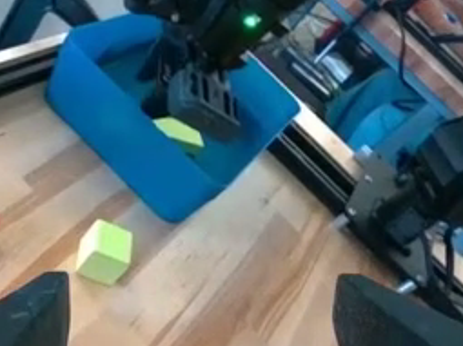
Query: When the green block at pixel (106, 243) is dragged toward the photo's centre, which side of it trails, right or left?
[a] right
[b] left
Result: b
Query: Which side of the photo is the green block at pixel (106, 243) on, right or left?
[a] left
[b] right
Result: a
